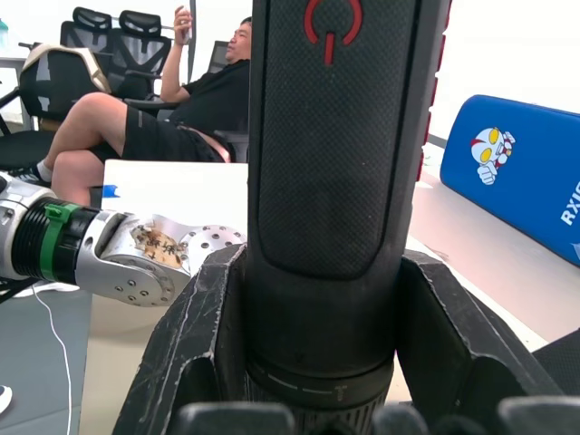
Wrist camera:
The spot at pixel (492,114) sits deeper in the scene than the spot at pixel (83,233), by 41 cm.
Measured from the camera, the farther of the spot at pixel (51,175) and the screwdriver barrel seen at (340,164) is the spot at pixel (51,175).
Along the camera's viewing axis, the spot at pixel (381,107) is 6 cm out.
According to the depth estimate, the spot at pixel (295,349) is 7 cm from the camera.
